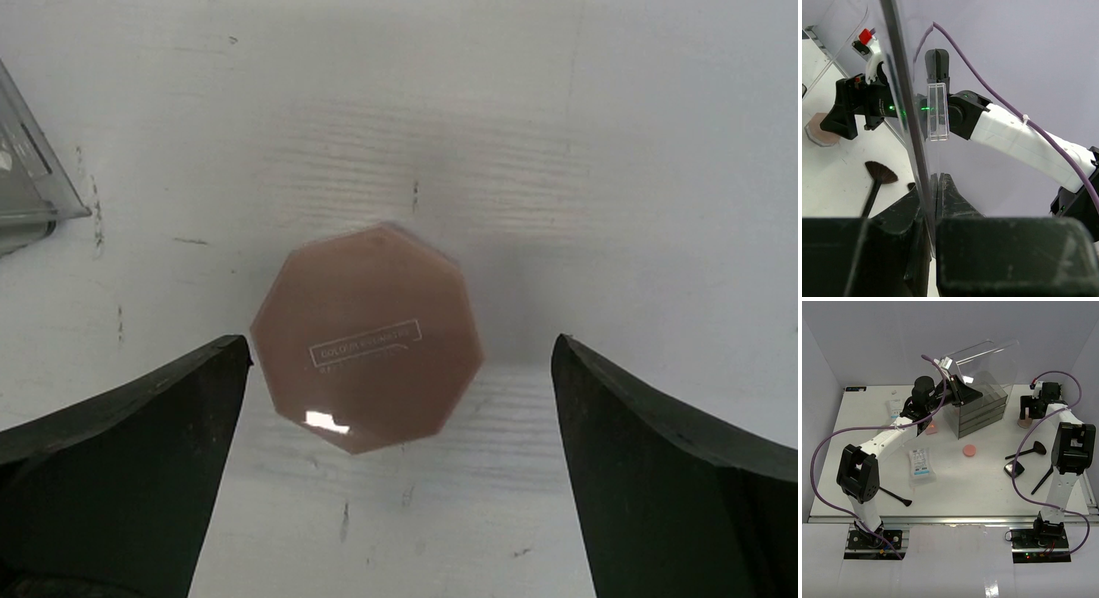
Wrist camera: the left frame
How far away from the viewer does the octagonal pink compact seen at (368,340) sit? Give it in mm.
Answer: The octagonal pink compact seen at (368,340) sits about 161 mm away.
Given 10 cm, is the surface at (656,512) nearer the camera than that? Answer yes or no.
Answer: yes
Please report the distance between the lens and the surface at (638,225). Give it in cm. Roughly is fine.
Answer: The camera is 18 cm from the surface at (638,225).
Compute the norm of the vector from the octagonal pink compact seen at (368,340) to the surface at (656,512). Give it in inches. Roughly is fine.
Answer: It's about 4 in.
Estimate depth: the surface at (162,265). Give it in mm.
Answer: 191 mm or so.
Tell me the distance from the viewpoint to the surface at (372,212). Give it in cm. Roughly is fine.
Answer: It's roughly 18 cm from the lens.
